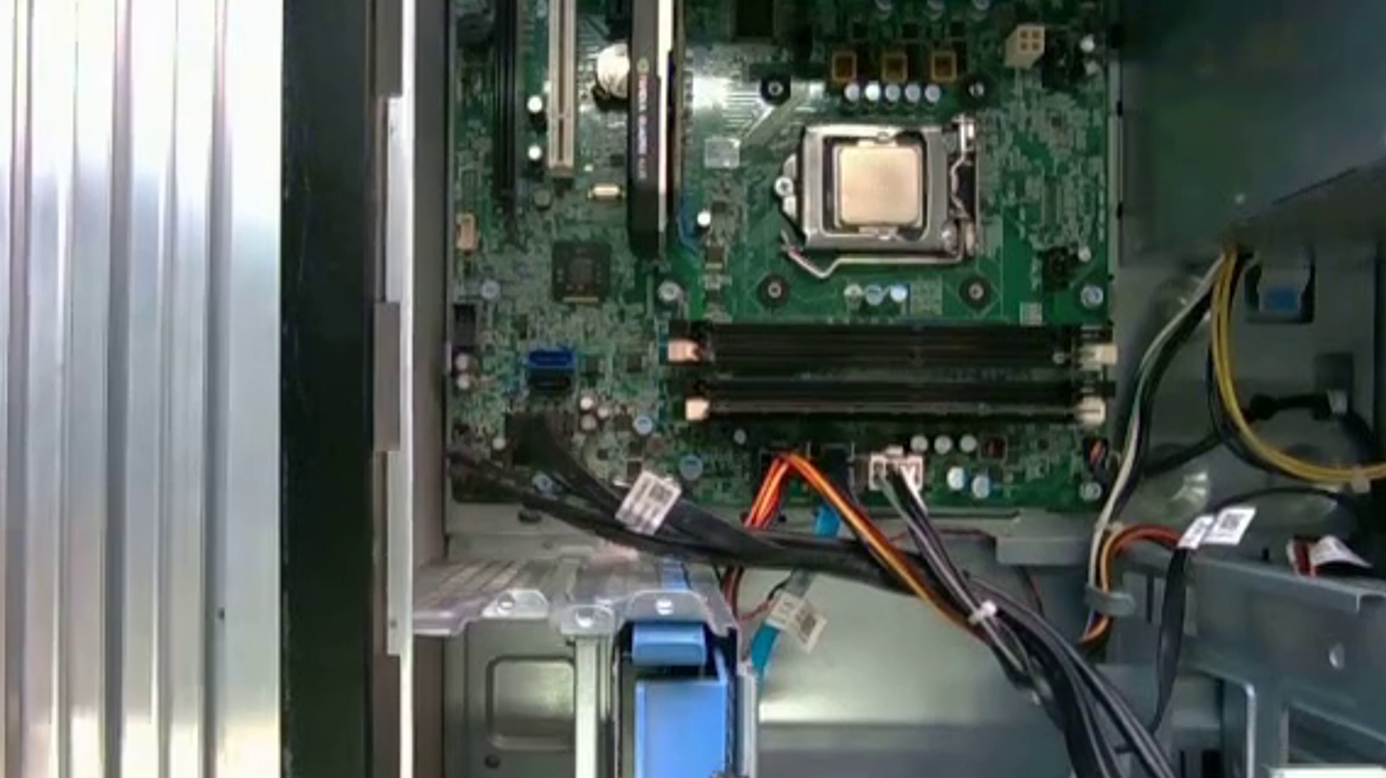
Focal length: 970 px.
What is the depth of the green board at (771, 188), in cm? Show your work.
Actual size ≈ 24.4 cm
Opposite edges: (455, 185), (1108, 192)
Size in the image = sqrt((1108 - 455)^2 + (192 - 185)^2) = 653 px
Depth = focal length * actual size / size in the image = 970 * 24.4 / 653 = 36.2 cm
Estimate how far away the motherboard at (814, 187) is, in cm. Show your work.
Actual size ≈ 24.4 cm
Opposite edges: (455, 187), (1109, 187)
Size in the image = 1109 - 455 = 654 px
Depth = focal length * actual size / size in the image = 970 * 24.4 / 654 = 36.2 cm
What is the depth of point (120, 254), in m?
0.380
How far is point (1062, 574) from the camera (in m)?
0.367
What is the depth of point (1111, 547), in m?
0.338
